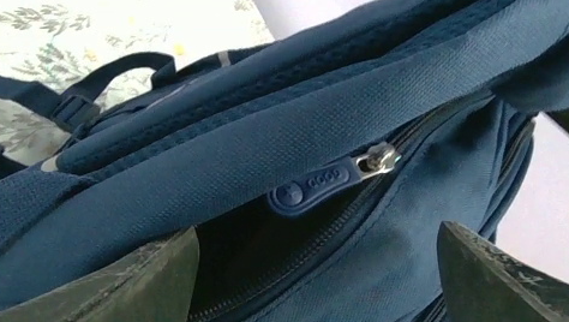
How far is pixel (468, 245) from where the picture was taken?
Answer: 0.115 m.
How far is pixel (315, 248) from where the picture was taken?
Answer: 0.161 m.
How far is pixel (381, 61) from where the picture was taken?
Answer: 0.150 m.
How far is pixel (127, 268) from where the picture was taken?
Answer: 0.106 m.
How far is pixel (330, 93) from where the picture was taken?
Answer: 0.147 m.
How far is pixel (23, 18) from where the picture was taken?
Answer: 0.532 m.
